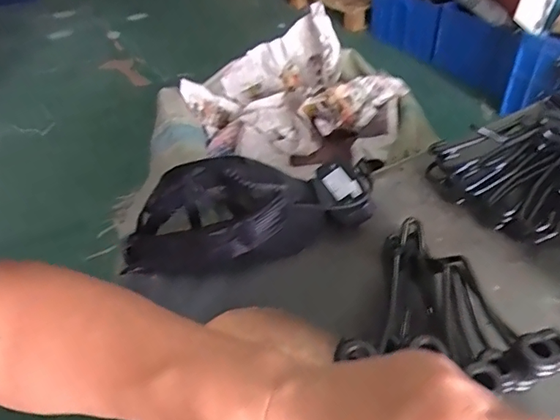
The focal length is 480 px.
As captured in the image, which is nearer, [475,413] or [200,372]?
[475,413]

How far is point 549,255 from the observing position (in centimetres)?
53.8

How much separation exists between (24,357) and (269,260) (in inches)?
12.48

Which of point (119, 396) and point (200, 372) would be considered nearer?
point (200, 372)

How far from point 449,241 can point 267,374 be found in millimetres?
400

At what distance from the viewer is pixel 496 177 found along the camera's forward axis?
573mm

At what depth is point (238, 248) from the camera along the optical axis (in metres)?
0.52

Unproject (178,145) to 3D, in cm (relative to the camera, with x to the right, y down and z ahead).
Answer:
(-19.8, -12.5, 92.3)

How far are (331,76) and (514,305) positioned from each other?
74.4 cm

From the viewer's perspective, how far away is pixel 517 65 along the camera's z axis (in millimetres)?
2033

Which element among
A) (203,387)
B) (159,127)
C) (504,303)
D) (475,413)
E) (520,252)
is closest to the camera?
(475,413)

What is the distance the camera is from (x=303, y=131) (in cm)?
95.5

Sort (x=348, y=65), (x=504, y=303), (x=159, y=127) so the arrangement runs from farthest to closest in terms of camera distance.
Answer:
(x=348, y=65) → (x=159, y=127) → (x=504, y=303)

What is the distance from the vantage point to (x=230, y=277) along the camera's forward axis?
527mm

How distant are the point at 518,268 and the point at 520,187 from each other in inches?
4.38

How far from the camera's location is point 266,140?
0.97 m

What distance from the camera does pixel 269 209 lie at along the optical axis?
0.52 metres

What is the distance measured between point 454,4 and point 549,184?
7.131 feet

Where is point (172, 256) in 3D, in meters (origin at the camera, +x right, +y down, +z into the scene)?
(-0.118, 0.051, 0.520)

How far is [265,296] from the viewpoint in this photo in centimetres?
54.3

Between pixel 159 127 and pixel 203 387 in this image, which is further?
pixel 159 127

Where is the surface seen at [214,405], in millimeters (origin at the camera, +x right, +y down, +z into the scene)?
(-28, 84, 204)

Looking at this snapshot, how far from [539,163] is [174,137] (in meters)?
0.63
